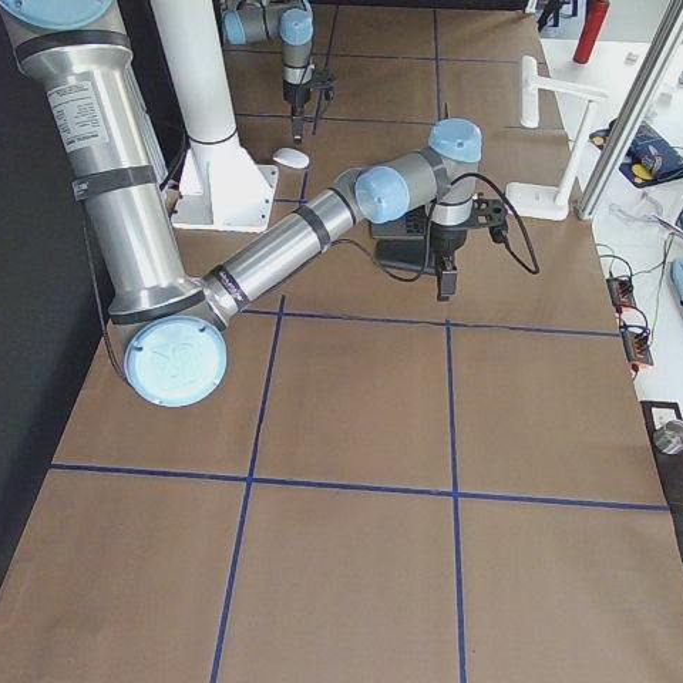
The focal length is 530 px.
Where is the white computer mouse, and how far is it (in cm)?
(290, 157), 156.5 cm
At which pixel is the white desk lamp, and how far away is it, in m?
(522, 199), 1.453 m
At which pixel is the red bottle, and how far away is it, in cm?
(594, 23), 201.3 cm
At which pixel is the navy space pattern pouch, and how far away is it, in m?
(648, 158), 1.726 m
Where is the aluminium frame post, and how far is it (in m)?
(678, 22), 1.016 m
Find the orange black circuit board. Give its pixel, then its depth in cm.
(621, 289), 138.4 cm
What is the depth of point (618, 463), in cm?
103.9
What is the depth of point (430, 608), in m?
0.895
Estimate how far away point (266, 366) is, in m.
1.169
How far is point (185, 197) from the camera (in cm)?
147.3
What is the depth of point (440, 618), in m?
0.888
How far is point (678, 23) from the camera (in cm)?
101.7
